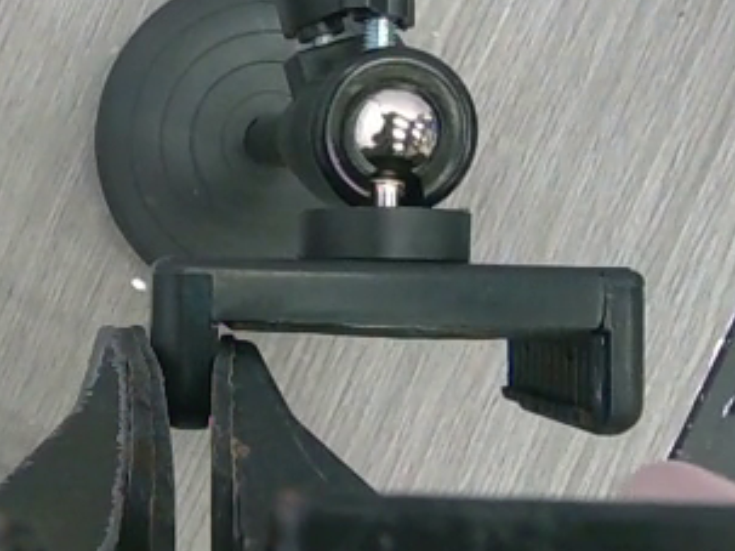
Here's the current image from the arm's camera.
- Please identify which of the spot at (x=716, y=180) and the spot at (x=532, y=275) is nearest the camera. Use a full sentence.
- Measured from the camera, the closer of the spot at (x=716, y=180) and the spot at (x=532, y=275) is the spot at (x=532, y=275).
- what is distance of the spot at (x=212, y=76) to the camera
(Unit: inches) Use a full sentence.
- The distance between the camera and the spot at (x=212, y=76) comes out to 12.2 in.
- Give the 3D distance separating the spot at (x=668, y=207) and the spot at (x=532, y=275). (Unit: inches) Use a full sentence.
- The distance from the spot at (x=668, y=207) to the spot at (x=532, y=275) is 8.8 in.
